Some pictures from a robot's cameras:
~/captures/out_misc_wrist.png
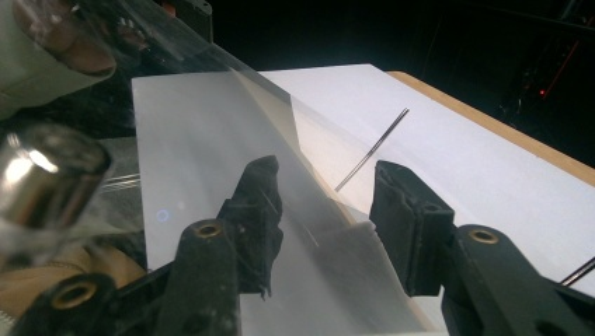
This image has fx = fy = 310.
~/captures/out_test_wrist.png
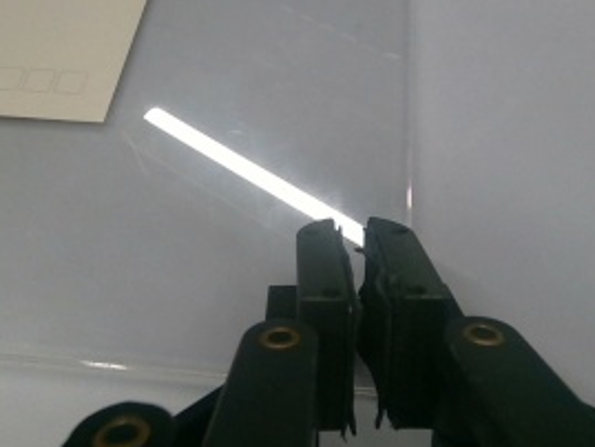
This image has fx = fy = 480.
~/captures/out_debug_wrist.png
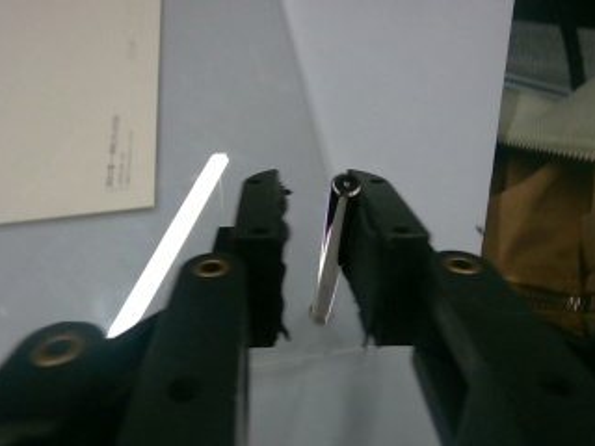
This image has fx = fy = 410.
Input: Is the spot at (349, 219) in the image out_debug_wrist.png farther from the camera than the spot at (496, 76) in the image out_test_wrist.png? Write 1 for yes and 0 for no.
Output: 0
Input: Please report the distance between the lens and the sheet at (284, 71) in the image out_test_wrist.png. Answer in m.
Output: About 0.155 meters
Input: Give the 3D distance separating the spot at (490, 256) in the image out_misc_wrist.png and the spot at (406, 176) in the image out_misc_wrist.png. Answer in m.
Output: About 0.036 meters
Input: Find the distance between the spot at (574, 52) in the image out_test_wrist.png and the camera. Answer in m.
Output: About 0.155 meters
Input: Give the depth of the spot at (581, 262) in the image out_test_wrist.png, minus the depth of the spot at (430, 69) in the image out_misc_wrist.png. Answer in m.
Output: -1.363 meters
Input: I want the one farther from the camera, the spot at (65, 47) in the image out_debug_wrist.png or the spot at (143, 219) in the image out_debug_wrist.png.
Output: The spot at (65, 47) in the image out_debug_wrist.png
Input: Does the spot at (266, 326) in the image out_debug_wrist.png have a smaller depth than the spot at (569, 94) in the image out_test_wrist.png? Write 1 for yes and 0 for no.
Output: 1
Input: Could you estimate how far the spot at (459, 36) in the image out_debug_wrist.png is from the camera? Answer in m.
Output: About 0.226 meters
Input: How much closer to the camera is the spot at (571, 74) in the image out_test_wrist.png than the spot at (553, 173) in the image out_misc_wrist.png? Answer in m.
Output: 0.245 meters
